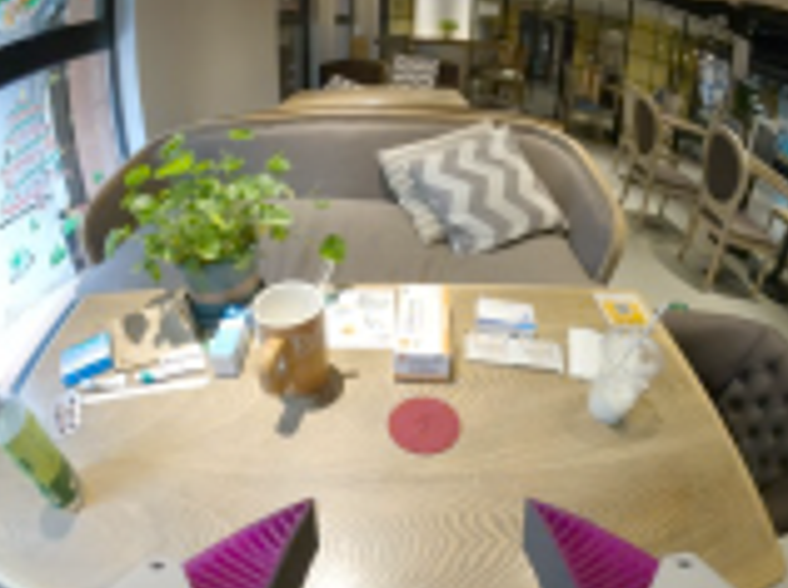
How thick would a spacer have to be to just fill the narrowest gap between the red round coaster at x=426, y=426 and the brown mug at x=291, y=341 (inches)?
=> 3.7 inches.
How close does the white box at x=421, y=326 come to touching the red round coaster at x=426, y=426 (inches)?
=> 1.3 inches.
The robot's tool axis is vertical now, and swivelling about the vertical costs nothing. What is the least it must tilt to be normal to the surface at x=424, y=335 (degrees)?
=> 1°.
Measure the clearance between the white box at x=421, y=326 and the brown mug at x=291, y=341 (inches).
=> 3.5 inches.
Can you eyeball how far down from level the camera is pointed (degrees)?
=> 35°.
